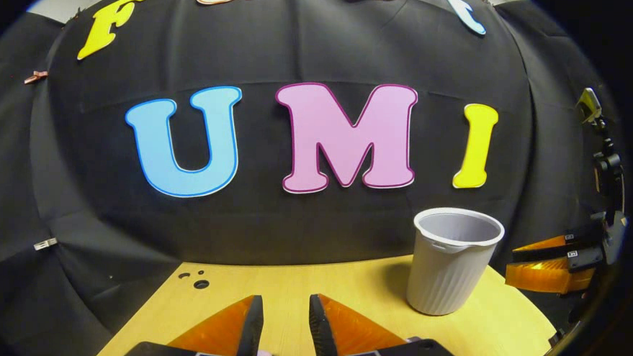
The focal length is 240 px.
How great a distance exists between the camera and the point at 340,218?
57.7 centimetres

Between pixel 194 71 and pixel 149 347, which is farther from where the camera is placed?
pixel 194 71

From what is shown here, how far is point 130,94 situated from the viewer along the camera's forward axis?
40.3 cm

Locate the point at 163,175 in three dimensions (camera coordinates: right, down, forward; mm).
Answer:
(-381, -13, 486)

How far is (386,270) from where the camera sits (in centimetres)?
61.7

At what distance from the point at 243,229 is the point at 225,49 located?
0.509 metres

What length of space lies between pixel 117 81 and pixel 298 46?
0.475m

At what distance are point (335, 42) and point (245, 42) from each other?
194mm

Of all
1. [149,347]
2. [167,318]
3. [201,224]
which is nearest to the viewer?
[149,347]

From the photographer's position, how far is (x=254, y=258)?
61.7 centimetres

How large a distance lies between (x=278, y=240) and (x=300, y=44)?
55.4 centimetres

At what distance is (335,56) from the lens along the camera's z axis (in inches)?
17.04

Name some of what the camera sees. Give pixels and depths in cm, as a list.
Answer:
- grey ribbed garbage bin (451, 261): 35.4 cm

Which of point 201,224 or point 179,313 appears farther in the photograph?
point 201,224

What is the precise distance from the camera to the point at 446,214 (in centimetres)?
48.1

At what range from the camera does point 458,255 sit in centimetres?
34.5

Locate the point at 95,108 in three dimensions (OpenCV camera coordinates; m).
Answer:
(-0.597, -0.245, 0.390)

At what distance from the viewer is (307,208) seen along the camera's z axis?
0.564 metres
